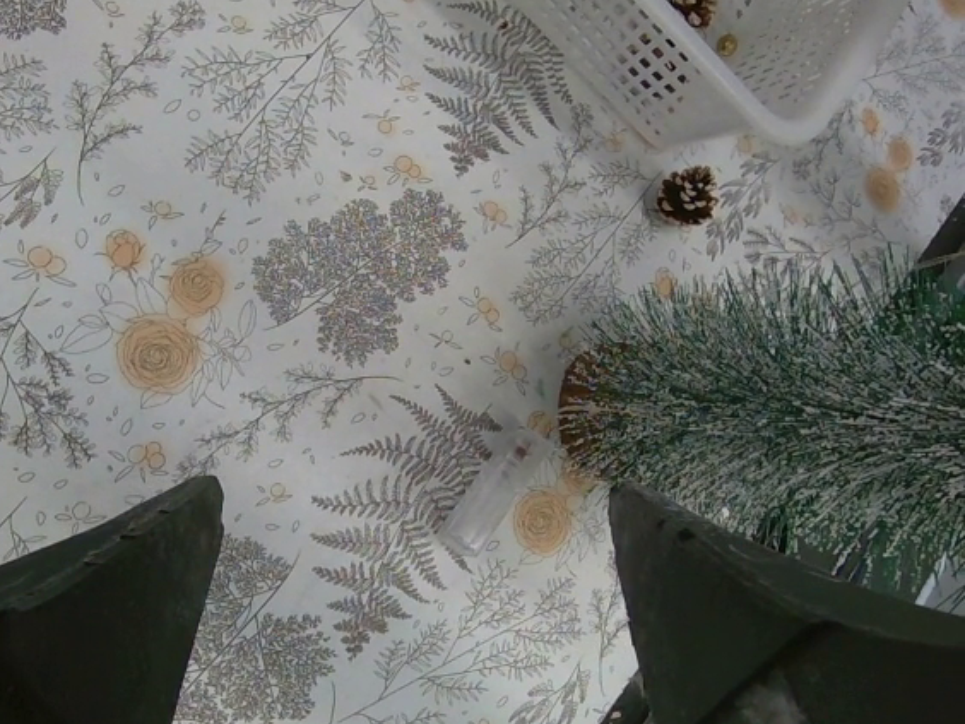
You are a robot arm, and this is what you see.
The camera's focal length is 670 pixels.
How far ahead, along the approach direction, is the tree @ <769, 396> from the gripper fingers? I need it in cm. 8.5 centimetres
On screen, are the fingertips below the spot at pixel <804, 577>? no
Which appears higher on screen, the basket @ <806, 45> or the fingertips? the basket @ <806, 45>
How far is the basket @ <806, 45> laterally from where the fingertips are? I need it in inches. 9.6 inches right
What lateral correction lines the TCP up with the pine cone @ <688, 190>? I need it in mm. 172 millimetres right
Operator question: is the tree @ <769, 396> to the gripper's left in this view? no
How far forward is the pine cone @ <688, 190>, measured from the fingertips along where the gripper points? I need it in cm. 30.1 centimetres
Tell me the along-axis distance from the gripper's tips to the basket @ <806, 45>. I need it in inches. 14.3 inches
